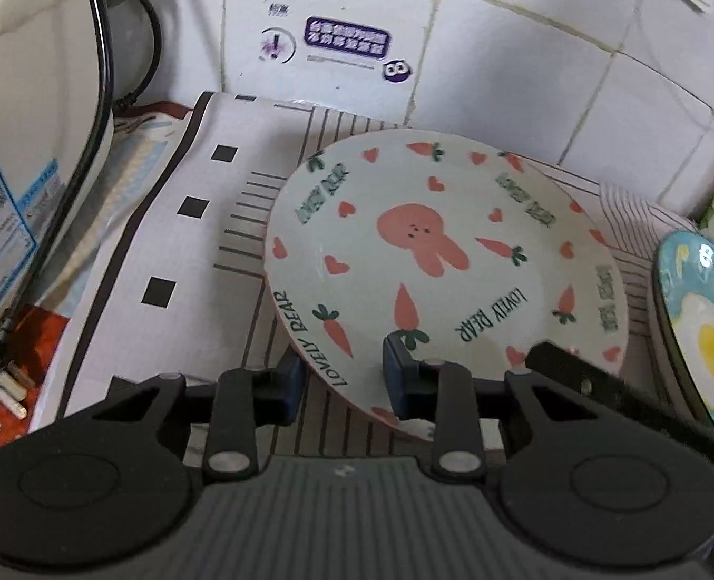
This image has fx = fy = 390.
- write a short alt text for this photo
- a robot gripper in front of a white plate decorated with carrots and hearts, on a patterned mat by a tiled wall.
- camera to the white tiled wall near 496,64 distance pls
- 9.9 inches.
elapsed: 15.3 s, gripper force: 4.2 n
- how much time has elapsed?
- 15.3 s
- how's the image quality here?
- a bit soft and grainy
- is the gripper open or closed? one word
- open
- Are the camera and the striped mat near 169,269 less than 4.2 inches apart? Reply YES or NO.
- NO.
- Give me the range from the camera to pixel 222,22.
- 9.1 inches.
